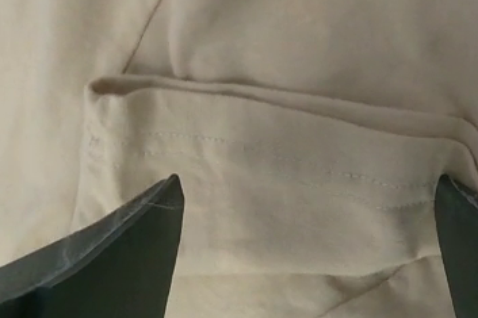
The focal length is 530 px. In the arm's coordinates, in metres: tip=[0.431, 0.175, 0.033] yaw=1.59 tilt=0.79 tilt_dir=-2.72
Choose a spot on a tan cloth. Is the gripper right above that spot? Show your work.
Tan cloth: at (306, 3)
Spot straight below the gripper: (312, 189)
Error right in the image ≈ -0.003 m
Error up in the image ≈ 0.053 m
Image right, in the arm's axes = (cos(yaw), sin(yaw)) = (cos(1.59), sin(1.59)) = (-0.019, 1.000)
Image up, in the arm's axes = (-sin(yaw), cos(yaw)) = (-1.000, -0.019)
Move = error right * image right + error up * image up = -0.003 * (-0.019, 1.000) + 0.053 * (-1.000, -0.019) = (-0.053, -0.004) m
Goal = tip + move = (0.431, 0.175) + (-0.053, -0.004) = (0.378, 0.171) m
Distance to move = sqrt((-0.053)^2 + (-0.004)^2) = 0.053 m
Lined up (within 0.02 m)? 0.053 >= 0.02, so no
